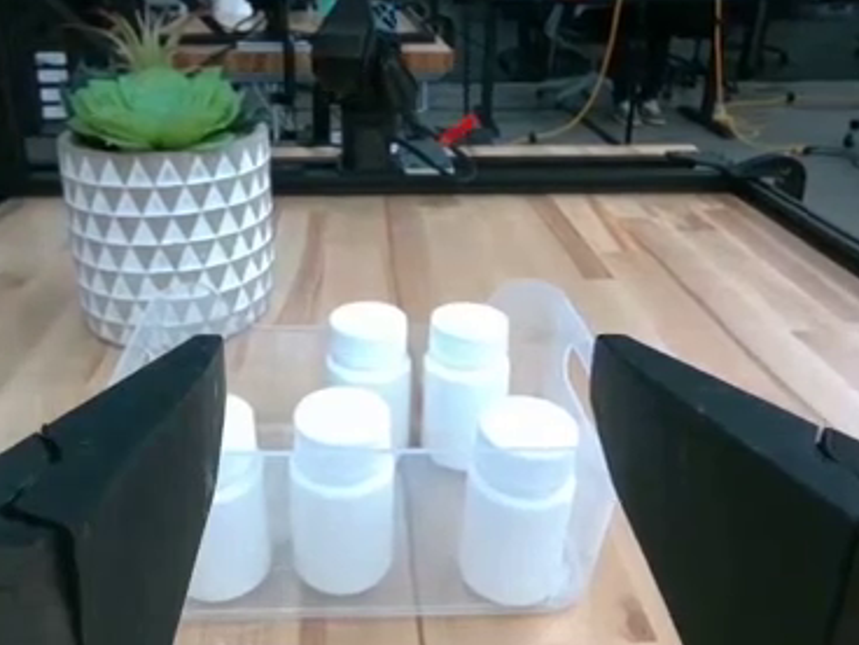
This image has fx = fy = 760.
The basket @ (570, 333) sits 321 millimeters from the camera.
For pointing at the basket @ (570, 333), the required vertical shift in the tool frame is down.
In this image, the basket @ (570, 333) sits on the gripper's right.
